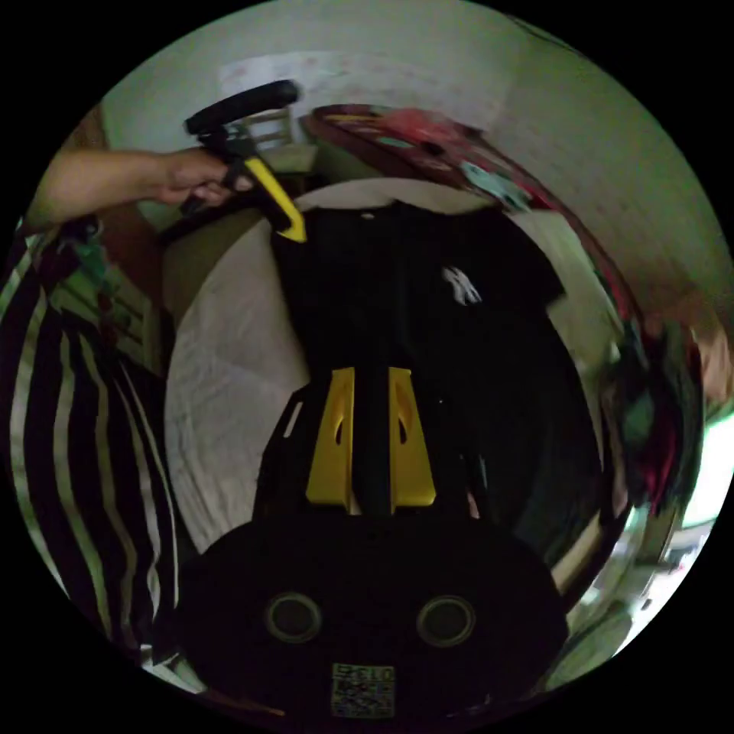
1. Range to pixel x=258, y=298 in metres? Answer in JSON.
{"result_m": 0.318}
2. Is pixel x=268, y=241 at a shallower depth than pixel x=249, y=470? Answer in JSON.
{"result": false}
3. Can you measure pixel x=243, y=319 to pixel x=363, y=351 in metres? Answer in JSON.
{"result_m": 0.200}
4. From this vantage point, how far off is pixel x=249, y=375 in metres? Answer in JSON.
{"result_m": 0.283}
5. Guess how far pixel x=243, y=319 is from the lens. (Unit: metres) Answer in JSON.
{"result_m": 0.304}
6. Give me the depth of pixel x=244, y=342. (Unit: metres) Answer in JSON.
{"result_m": 0.294}
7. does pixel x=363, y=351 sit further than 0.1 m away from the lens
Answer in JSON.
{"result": true}
